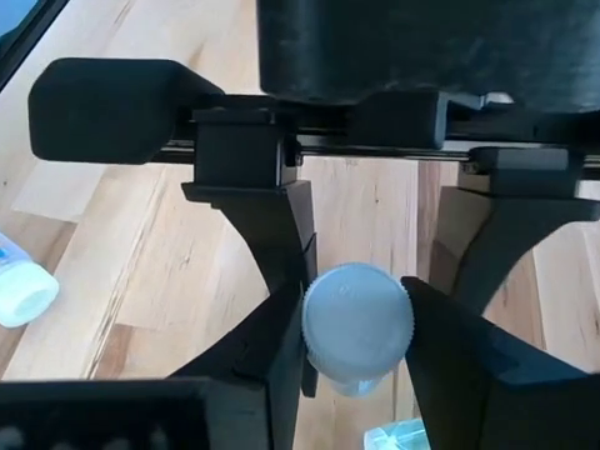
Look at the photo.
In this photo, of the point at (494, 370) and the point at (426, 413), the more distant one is the point at (426, 413).
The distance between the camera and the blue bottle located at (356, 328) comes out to 87 millimetres.
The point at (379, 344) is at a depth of 86 millimetres.
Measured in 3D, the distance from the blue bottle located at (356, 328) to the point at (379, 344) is 6 millimetres.
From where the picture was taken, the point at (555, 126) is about 106 millimetres away.
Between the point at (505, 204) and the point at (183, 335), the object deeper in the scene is the point at (183, 335).
